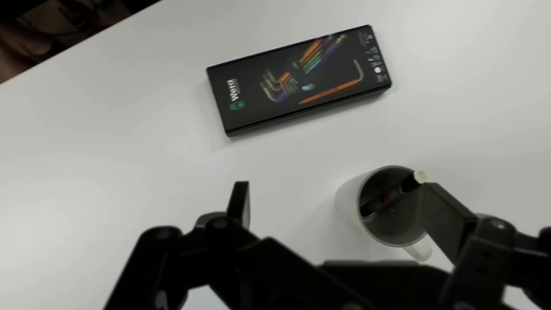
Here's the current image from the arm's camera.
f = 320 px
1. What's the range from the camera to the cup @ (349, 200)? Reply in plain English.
Along the camera's viewing axis, the cup @ (349, 200) is 35.7 centimeters out.
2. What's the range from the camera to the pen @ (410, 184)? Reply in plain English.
Along the camera's viewing axis, the pen @ (410, 184) is 33.3 centimeters out.
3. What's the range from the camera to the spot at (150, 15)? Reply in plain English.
Along the camera's viewing axis, the spot at (150, 15) is 47.2 centimeters out.
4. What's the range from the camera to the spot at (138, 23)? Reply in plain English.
Along the camera's viewing axis, the spot at (138, 23) is 47.0 centimeters out.
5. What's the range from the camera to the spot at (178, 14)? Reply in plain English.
Along the camera's viewing axis, the spot at (178, 14) is 47.4 centimeters out.
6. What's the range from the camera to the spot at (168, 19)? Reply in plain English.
Along the camera's viewing axis, the spot at (168, 19) is 47.3 centimeters out.
